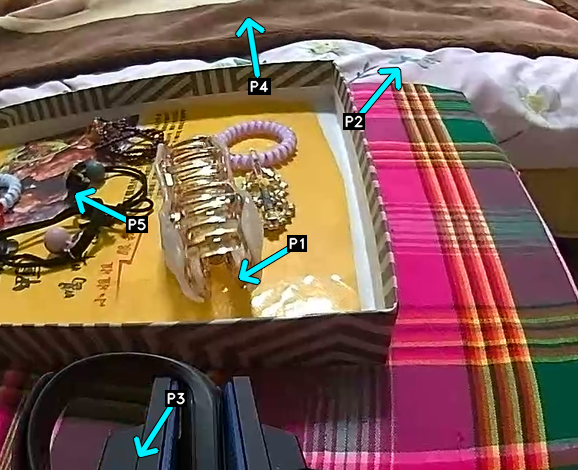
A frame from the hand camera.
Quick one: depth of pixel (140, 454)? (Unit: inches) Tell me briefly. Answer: 3.2 inches.
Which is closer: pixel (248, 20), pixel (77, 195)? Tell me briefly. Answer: It's pixel (77, 195).
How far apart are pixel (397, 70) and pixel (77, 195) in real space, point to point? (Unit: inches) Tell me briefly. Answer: ~15.4 inches
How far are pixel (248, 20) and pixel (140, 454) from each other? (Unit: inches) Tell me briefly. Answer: My estimate is 28.1 inches.
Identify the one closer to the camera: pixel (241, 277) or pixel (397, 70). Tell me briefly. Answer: The nearer one is pixel (241, 277).
